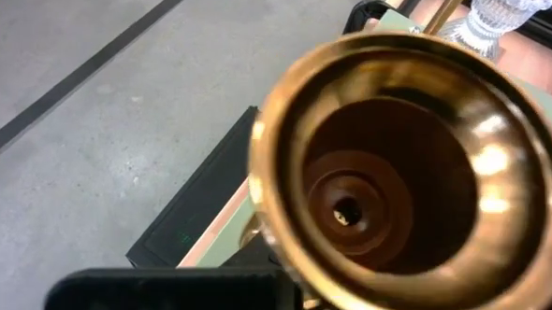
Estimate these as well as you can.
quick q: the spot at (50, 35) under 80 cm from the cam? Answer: No.
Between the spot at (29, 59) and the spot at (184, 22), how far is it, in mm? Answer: It's about 695 mm.
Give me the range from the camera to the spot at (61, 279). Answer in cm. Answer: Its depth is about 102 cm.
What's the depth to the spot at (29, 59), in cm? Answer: Close to 137 cm.
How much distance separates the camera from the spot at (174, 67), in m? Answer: About 1.39 m.
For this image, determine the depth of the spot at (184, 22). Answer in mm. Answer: The spot at (184, 22) sits about 1487 mm away.
